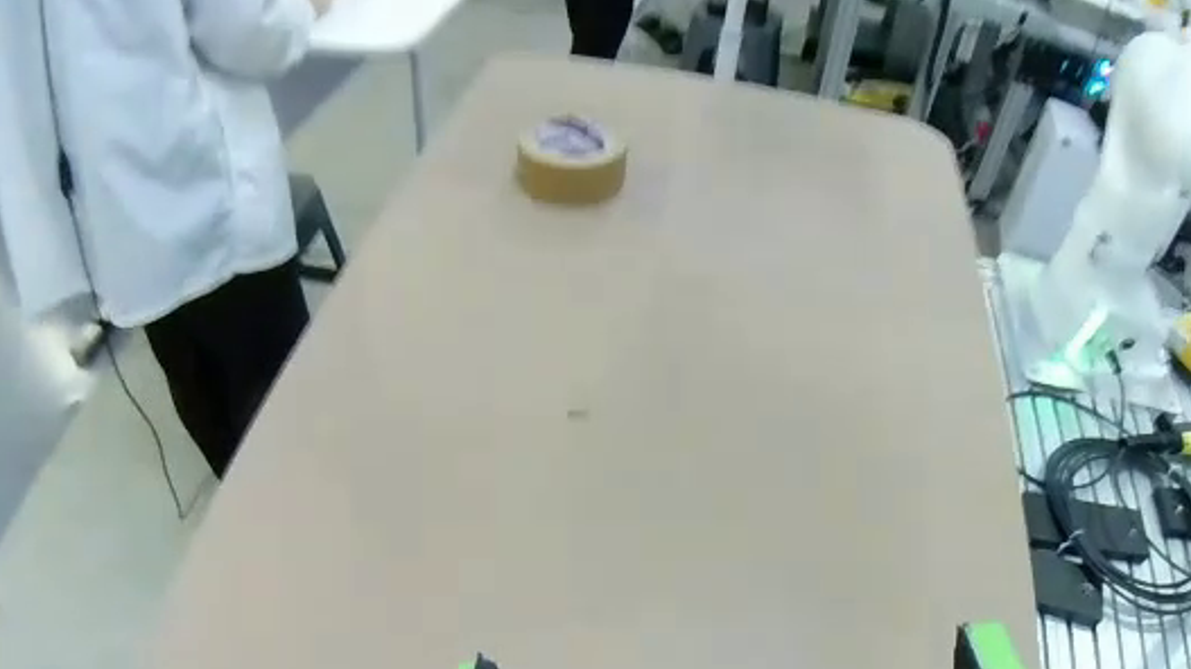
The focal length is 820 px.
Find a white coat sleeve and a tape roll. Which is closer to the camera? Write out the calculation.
White coat sleeve: at (251, 21), depth: about 65.4 cm
Tape roll: at (572, 157), depth: about 75.0 cm
Depths: 65.4 < 75.0
Answer: white coat sleeve
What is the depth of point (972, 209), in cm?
251.8
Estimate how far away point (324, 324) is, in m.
0.641
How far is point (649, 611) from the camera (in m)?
0.518
